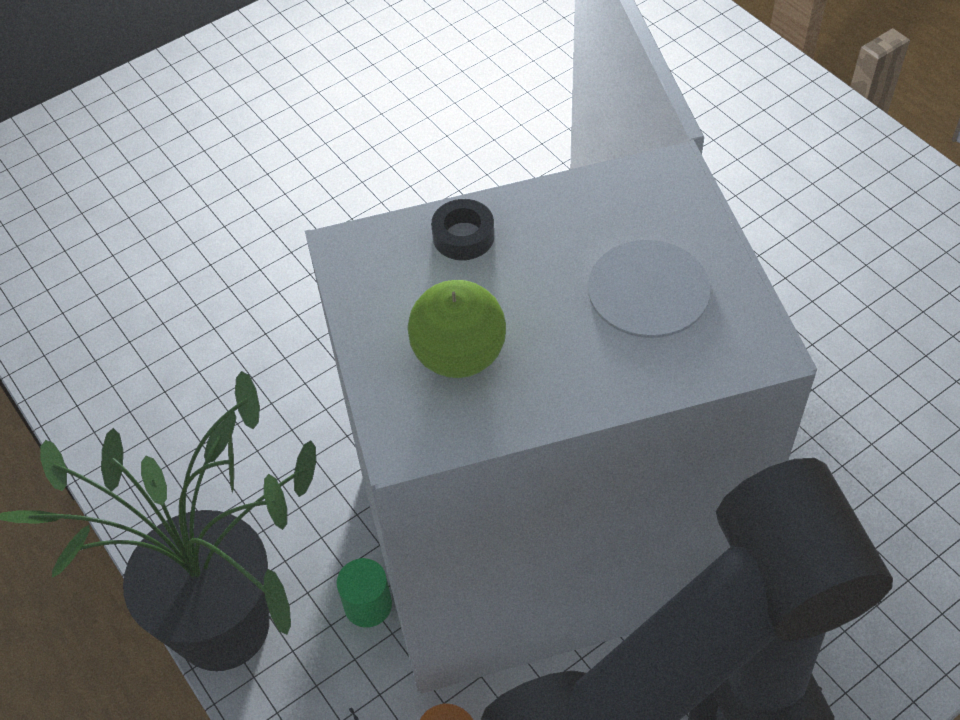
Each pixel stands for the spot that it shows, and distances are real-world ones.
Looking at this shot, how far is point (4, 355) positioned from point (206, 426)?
29.4cm

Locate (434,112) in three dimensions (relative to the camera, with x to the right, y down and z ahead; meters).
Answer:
(-0.066, -0.357, 1.784)

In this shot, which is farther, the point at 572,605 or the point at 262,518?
the point at 262,518

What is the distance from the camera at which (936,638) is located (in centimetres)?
129.8

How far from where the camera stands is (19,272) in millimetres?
1641

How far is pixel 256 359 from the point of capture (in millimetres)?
1543

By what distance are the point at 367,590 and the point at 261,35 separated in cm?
98.0

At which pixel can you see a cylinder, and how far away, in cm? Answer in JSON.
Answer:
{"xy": [364, 592], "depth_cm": 128.9}

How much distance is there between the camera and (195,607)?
1.21 meters

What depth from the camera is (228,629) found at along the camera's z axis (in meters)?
1.20

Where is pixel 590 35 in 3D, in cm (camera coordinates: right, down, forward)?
(12.4, -36.5, 139.3)

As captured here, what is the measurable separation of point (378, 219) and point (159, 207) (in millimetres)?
707

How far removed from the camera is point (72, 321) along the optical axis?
1589 mm

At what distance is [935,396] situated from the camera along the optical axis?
1.47 m

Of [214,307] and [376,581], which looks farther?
[214,307]

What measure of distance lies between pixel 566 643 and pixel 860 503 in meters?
0.38

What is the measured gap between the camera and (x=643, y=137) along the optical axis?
127.9 centimetres

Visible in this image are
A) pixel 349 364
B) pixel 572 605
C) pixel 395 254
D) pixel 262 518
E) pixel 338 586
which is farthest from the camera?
pixel 262 518
